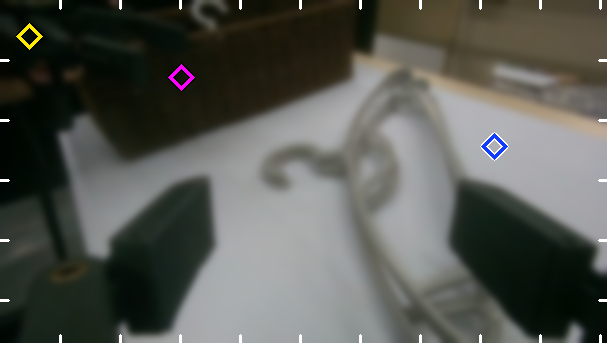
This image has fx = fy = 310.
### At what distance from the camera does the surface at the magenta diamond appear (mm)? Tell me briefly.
The depth is 358 millimeters.

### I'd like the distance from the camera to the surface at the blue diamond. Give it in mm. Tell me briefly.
351 millimeters, roughly.

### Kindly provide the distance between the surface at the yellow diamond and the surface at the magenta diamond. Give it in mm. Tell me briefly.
~161 millimeters

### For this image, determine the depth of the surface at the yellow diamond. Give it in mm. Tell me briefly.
It's roughly 203 millimeters from the lens.

